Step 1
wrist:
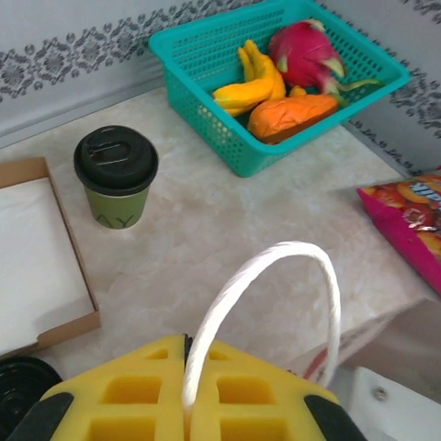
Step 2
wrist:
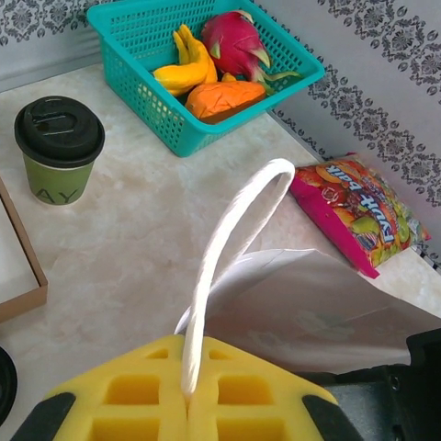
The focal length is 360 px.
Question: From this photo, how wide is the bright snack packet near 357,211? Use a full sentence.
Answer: The bright snack packet near 357,211 has a width of 18.8 cm.

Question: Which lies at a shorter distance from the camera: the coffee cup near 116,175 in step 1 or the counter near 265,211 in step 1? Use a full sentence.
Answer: The nearer to the camera, of the coffee cup near 116,175 in step 1 and the counter near 265,211 in step 1, is the coffee cup.

